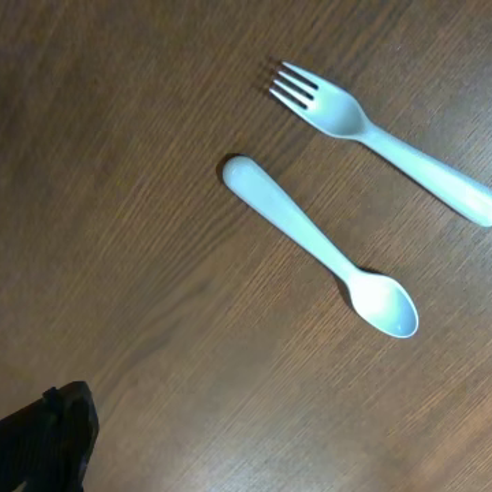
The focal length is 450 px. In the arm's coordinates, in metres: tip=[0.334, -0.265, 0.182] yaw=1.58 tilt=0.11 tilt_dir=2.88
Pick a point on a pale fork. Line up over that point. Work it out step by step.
Pale fork: at (323, 103)
Where the gripper would land: (302, 202)
Offset right in the picture ≈ 0.012 m
Offset up in the picture ≈ 0.059 m
Picture right, in the arm's axes = (cos(yaw), sin(yaw)) = (cos(1.58), sin(1.58)) = (-0.009, 1.000)
Picture up, in the arm's axes = (-sin(yaw), cos(yaw)) = (-1.000, -0.009)
Move = offset right × picture right + offset up × picture up = 0.012 × (-0.009, 1.000) + 0.059 × (-1.000, -0.009) = (-0.059, 0.011) m
Goal = tip + move = (0.334, -0.265) + (-0.059, 0.011) = (0.275, -0.254) m
Length of the move = √((-0.059)² + 0.011²) = 0.060 m
Lined up before the move (within 0.02 m)? 0.060 ≥ 0.02, so no
